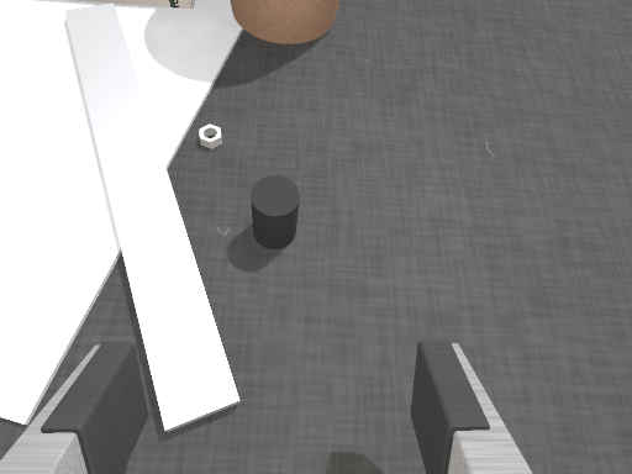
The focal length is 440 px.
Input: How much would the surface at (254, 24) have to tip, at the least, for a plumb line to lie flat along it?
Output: ~8°
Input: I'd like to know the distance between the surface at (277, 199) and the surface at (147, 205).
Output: ~57 millimeters
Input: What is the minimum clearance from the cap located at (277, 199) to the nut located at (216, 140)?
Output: ~43 millimeters
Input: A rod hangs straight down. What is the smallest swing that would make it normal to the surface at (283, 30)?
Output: ~82°
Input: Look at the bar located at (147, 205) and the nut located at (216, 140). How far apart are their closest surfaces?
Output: ~18 millimeters
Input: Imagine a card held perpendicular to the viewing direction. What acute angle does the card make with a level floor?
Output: ~29°
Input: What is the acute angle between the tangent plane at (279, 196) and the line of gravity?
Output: ~90°
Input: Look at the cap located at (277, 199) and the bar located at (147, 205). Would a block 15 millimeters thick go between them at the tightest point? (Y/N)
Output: Y
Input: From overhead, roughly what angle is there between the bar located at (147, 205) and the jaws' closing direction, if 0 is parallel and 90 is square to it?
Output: ~68°
